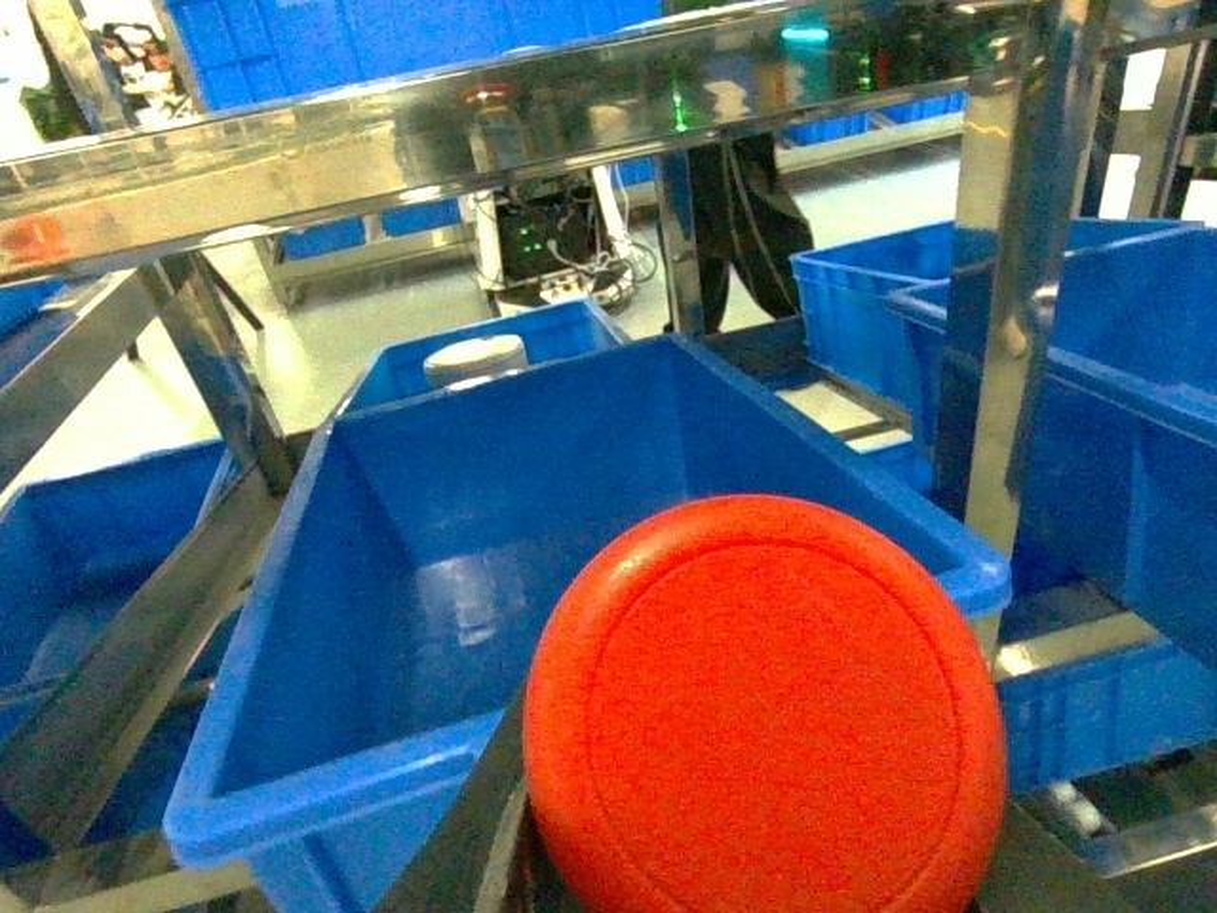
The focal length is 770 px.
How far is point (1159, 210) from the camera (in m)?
1.147
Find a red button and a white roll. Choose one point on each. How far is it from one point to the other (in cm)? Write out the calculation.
Red button: at (765, 708), depth ~ 6.2 cm
White roll: at (476, 354), depth ~ 104.1 cm
Offset across the image ~ 27.6 cm
Depth offset = 104.1 - 6.2 = 97.9 cm
Total distance = sqrt(offset across the image**2 + depth offset**2) = sqrt(27.6**2 + 97.9**2) = 101.7 cm
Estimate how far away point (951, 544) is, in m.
0.344
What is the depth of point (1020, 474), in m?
0.444
